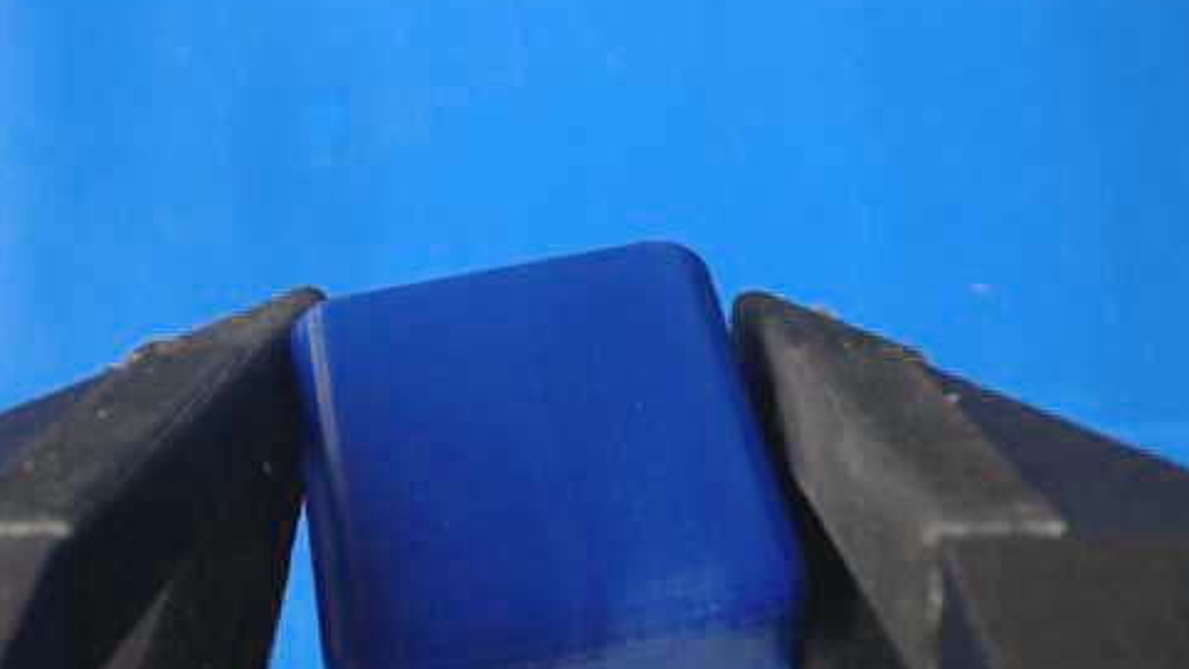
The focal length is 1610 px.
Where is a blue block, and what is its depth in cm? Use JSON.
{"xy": [556, 554], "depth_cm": 11.7}
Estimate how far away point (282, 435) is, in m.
0.137
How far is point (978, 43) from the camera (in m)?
0.438
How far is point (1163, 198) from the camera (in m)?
0.429
